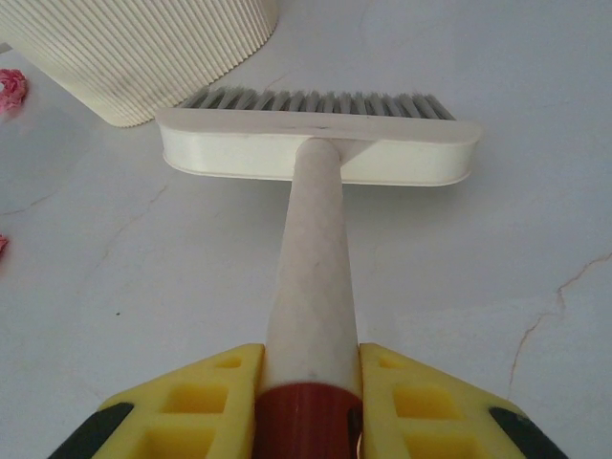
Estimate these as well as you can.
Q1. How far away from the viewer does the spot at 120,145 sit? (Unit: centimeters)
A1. About 33 centimeters from the camera.

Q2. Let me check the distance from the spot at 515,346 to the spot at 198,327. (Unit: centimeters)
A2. Close to 17 centimeters.

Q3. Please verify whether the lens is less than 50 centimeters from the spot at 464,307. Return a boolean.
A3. true

